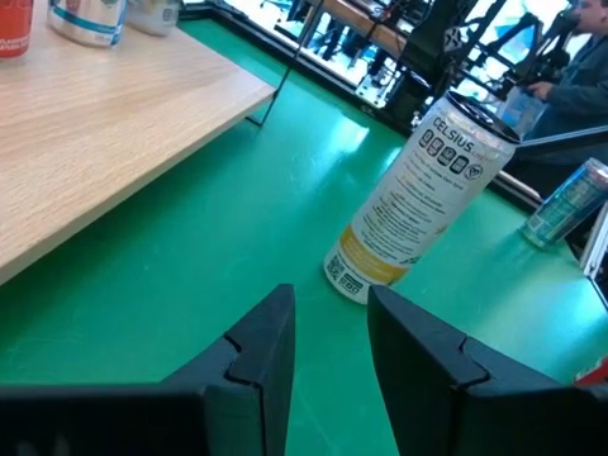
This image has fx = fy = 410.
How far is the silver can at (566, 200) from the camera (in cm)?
58.4
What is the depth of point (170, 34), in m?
0.432
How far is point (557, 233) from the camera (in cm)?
63.4
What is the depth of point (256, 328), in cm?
7.8
